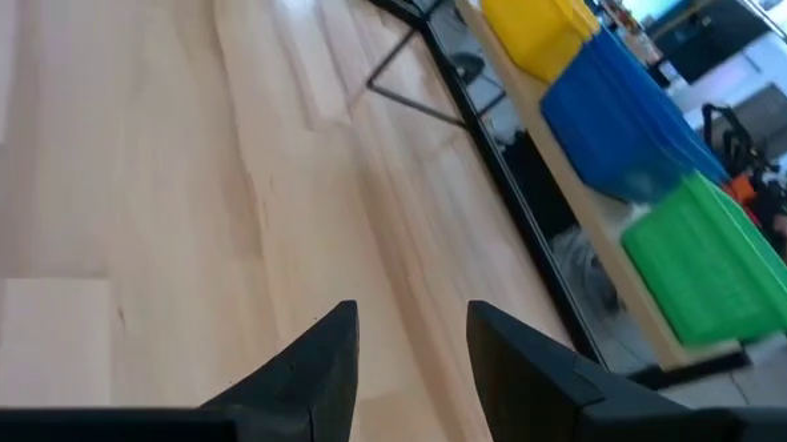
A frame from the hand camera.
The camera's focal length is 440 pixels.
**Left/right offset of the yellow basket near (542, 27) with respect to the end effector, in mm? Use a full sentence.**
Centering the tool tip on the yellow basket near (542, 27) calls for a sideways translation of 128 millimetres to the right.

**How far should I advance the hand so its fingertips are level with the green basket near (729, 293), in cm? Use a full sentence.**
Only counting the approach direction, the green basket near (729, 293) is forward of the fingertip plane by 13.4 centimetres.

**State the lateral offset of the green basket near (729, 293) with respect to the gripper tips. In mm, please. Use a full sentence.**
The left-right offset of the green basket near (729, 293) with respect to the end effector is 198 millimetres to the right.

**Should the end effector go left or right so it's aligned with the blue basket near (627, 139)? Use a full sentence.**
To line up with the blue basket near (627, 139), the gripper must shift right.

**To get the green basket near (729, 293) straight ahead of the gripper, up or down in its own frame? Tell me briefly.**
Shift down.

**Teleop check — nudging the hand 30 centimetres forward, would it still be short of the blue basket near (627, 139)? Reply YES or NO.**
NO

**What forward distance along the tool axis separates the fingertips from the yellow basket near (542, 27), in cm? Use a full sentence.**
The gripper's remaining advance to be level with the yellow basket near (542, 27) is 31.3 centimetres.

